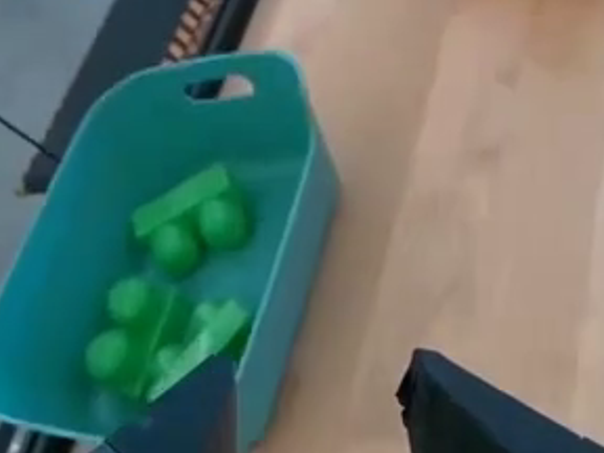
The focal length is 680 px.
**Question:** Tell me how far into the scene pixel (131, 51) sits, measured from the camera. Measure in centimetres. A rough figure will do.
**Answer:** Its depth is about 225 cm.

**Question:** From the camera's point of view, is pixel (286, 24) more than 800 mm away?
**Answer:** no

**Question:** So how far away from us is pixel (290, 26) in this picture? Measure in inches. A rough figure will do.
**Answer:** Maybe 19 in.

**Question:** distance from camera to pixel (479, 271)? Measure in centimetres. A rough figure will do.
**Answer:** About 31 cm.

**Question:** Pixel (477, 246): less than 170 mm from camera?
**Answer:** no

